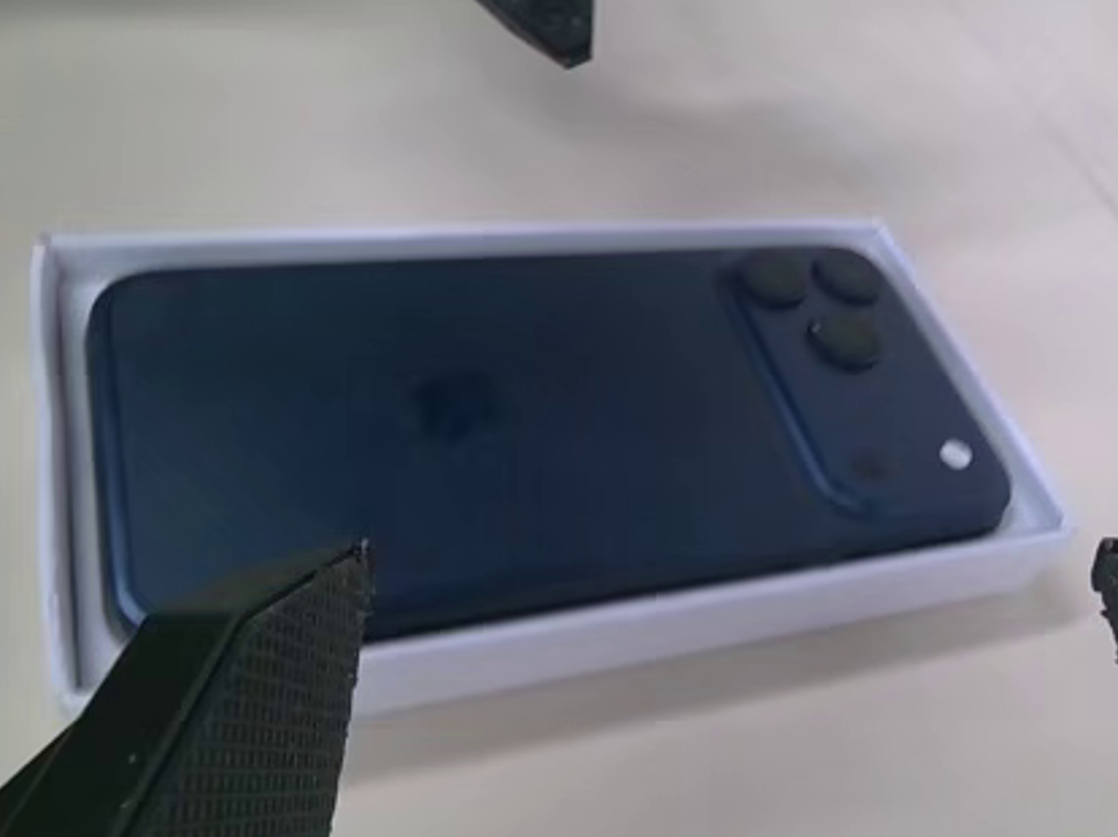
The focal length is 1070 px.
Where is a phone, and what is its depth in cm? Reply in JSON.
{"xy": [498, 425], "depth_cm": 18.3}
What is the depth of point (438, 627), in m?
0.160
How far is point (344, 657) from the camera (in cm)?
9.2
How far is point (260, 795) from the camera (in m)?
0.073
